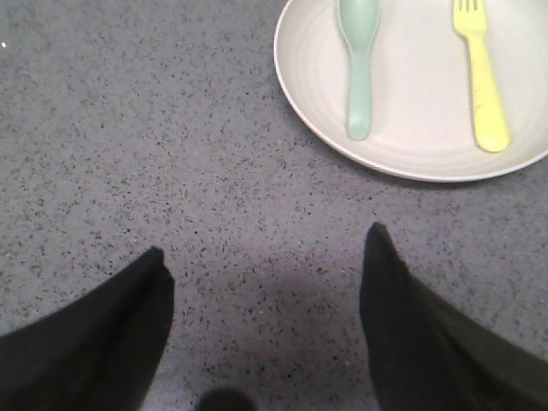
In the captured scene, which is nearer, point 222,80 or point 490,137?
point 490,137

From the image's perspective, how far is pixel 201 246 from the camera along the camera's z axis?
0.279 metres

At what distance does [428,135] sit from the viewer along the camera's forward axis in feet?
1.016

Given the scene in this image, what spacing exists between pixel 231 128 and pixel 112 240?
11.7 cm

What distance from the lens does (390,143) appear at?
308 millimetres

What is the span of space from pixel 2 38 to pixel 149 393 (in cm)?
32.9

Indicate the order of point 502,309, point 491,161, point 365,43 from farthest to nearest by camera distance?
point 365,43 > point 491,161 > point 502,309

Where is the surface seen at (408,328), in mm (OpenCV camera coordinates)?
(28, 30, 89)

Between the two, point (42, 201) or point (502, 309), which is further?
point (42, 201)

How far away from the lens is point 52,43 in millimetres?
369

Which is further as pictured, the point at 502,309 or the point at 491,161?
the point at 491,161

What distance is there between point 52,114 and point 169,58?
4.02 inches

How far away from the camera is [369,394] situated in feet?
0.773

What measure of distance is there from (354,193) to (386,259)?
188 mm

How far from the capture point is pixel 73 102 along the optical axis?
33.8cm

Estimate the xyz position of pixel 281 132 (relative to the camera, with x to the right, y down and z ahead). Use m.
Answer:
(0.005, -0.041, 0.318)

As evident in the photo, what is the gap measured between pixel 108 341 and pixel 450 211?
25.3 cm

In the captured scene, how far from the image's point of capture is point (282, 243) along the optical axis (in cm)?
27.7

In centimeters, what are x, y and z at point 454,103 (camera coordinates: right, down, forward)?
(13.6, -6.3, 32.0)

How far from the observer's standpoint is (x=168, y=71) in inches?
13.70

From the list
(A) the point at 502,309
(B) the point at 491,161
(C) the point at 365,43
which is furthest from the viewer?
(C) the point at 365,43

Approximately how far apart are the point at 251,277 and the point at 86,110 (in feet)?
0.623

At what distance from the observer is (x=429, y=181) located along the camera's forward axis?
27.4 centimetres
